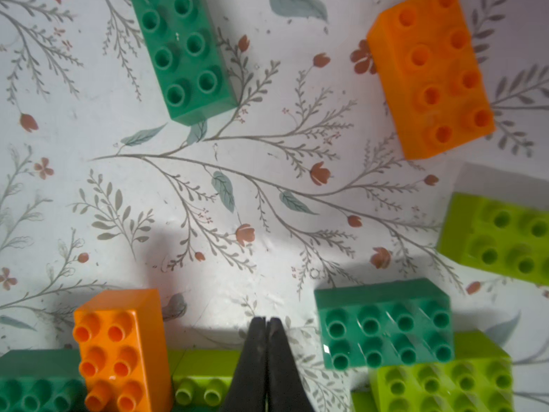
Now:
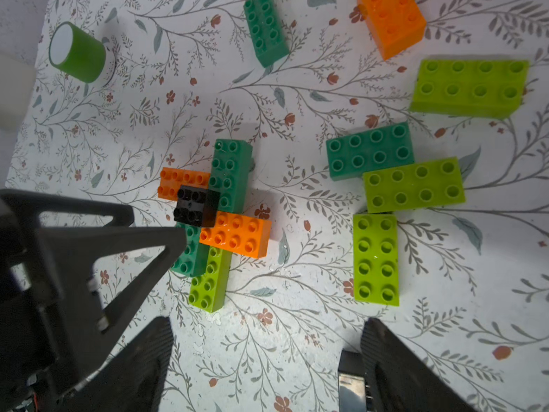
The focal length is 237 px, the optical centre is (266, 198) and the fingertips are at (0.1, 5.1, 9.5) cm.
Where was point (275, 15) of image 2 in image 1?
[204, 24]
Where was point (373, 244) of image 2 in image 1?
out of view
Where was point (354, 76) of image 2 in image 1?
[356, 177]
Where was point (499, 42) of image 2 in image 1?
out of view
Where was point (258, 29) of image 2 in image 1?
[170, 58]
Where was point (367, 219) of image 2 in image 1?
out of view
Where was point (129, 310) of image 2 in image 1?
out of view
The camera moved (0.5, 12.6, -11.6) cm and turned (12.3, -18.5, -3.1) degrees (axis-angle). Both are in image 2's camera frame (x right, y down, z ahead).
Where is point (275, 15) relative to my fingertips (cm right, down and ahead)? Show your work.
In image 1: (204, 24)
Lens distortion: small, but non-square pixels can throw off triangulation
Estimated depth ≈ 24.0 cm
Right of the camera ≈ 0.8 cm
Down from the camera ≈ -17.3 cm
From the fingertips = (right, down, depth) - fingertips = (0.8, -17.3, 24.0) - (0.1, 5.1, 9.5) = (0.7, -22.4, 14.5) cm
Would closing now pinch that exact spot? no
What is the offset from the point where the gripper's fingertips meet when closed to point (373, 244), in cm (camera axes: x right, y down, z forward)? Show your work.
In image 1: out of view, so can't triangulate
Estimated depth ≈ 18.4 cm
Right of the camera ≈ 8.3 cm
Down from the camera ≈ 3.4 cm
From the fingertips = (right, down, depth) - fingertips = (8.3, 3.4, 18.4) - (0.1, 5.1, 9.5) = (8.2, -1.7, 8.9) cm
Would closing now pinch that exact spot? no
